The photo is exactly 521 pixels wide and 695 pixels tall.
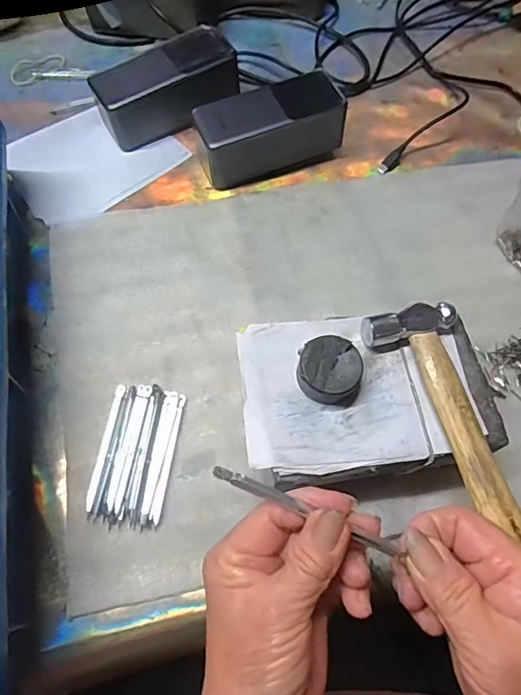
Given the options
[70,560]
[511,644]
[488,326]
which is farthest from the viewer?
[488,326]

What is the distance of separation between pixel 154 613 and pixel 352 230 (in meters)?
0.331

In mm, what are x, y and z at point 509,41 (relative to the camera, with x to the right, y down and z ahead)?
(269, -330, 533)

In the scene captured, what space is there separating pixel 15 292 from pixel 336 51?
0.411 meters

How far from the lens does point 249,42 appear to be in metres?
0.518

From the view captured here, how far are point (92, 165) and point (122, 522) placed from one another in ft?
1.024

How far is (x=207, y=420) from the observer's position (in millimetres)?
365

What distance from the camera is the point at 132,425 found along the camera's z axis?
0.353 meters

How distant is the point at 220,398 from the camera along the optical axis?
0.372 m

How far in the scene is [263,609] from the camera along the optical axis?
0.213m

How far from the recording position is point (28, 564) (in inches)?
12.53

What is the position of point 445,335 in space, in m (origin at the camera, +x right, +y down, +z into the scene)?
(0.125, -0.008, 0.333)

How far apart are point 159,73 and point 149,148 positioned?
2.51 inches

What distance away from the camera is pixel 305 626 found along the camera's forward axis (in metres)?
0.212

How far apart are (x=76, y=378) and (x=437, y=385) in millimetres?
256

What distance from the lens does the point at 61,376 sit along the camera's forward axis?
1.216 feet

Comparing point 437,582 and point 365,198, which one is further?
point 365,198

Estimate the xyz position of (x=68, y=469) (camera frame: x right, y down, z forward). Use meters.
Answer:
(-0.133, 0.085, 0.343)

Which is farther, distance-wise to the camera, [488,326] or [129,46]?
[129,46]

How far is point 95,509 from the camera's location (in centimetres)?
33.3

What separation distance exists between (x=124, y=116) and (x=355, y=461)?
1.136 feet

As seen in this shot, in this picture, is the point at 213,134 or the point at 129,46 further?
the point at 129,46

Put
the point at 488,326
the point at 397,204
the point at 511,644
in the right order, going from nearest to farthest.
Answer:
the point at 511,644 → the point at 488,326 → the point at 397,204
